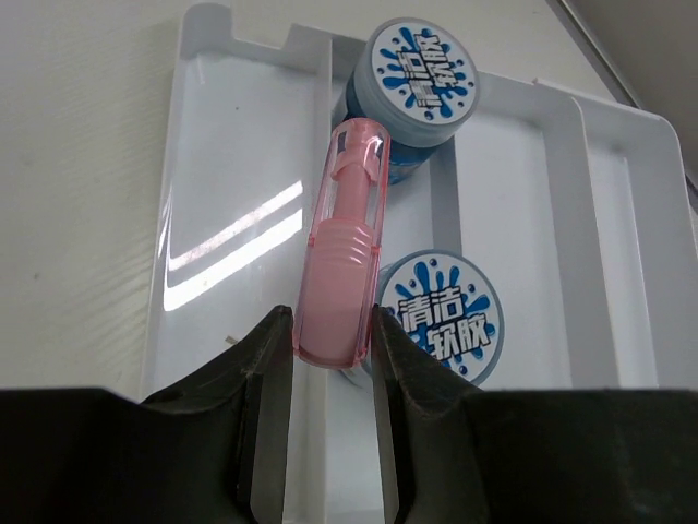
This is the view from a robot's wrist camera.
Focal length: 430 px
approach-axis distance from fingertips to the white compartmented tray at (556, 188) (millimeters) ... 163
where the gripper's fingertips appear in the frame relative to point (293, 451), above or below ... above
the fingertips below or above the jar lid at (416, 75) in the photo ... below
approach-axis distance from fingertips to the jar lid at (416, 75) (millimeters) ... 126
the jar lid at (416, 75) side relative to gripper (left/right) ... right
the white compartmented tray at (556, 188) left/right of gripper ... right
